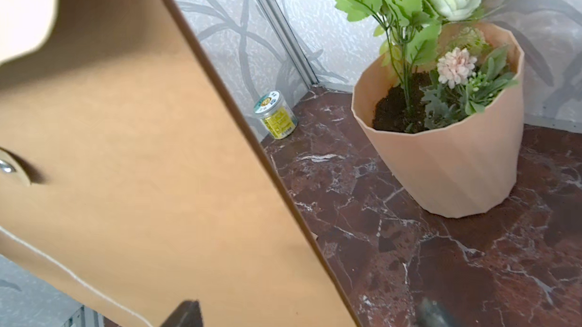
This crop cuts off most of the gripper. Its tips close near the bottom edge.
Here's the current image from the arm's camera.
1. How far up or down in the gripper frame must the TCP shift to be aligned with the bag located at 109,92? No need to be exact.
0.06 m up.
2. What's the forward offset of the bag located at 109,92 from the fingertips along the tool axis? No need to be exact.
0.03 m.
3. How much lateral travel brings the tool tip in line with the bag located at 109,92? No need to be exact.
0.06 m to the left.
